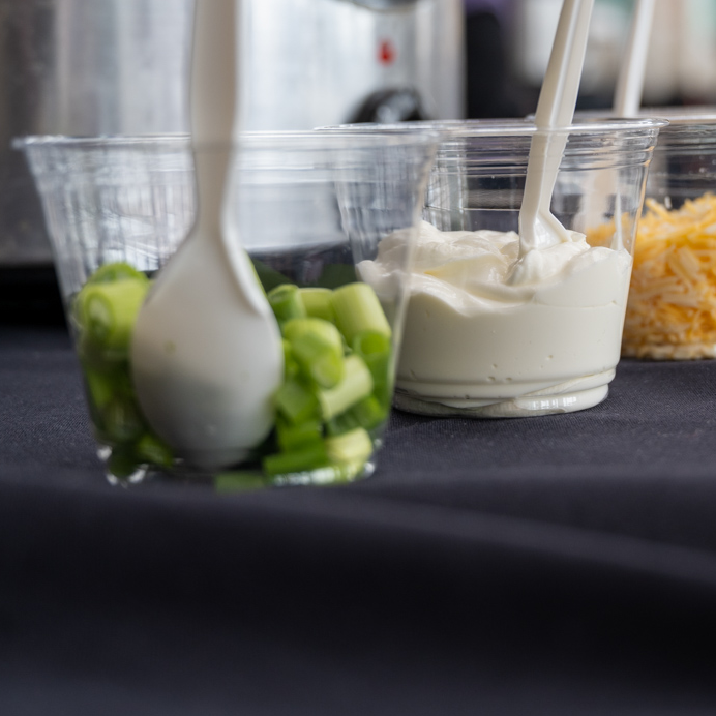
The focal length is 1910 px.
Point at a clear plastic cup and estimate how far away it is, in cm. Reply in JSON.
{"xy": [284, 244], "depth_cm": 43.9}
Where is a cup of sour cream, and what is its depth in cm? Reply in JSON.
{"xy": [506, 287], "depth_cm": 48.5}
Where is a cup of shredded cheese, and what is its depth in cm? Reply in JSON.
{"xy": [715, 232], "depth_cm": 55.9}
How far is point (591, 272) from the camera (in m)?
0.493
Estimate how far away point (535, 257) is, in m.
0.488
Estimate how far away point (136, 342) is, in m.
0.419
